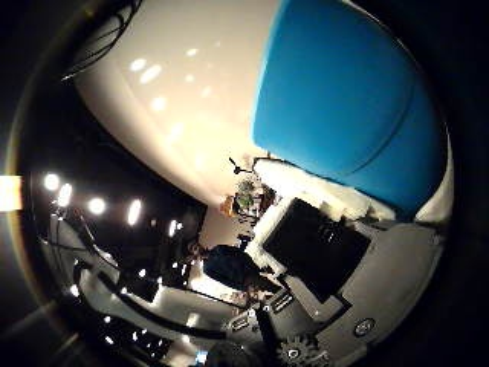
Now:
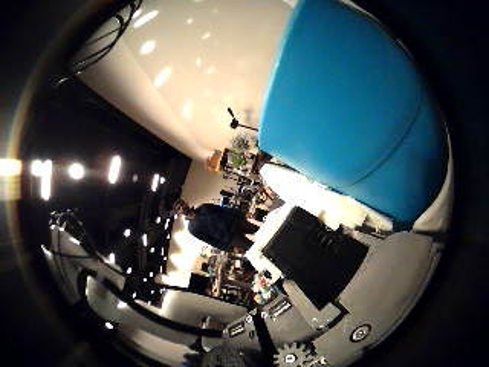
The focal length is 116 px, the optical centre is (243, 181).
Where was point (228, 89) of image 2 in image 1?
[227, 142]
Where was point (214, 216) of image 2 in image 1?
[228, 256]
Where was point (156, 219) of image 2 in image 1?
[173, 264]
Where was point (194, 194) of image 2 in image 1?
[212, 241]
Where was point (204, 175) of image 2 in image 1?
[220, 222]
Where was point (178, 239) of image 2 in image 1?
[195, 286]
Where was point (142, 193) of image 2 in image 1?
[159, 237]
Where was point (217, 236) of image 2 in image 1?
[231, 275]
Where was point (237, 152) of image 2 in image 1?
[244, 193]
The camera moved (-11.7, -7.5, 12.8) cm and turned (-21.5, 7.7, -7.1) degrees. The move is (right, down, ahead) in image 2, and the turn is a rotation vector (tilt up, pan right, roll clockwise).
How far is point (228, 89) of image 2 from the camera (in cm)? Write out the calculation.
Match in image 1: (227, 142)
Lens distortion: too large to triangulate
Estimated depth ≈ 83.3 cm
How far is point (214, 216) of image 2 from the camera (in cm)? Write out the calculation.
Match in image 1: (228, 256)
Lens distortion: too large to triangulate
Estimated depth ≈ 147.4 cm
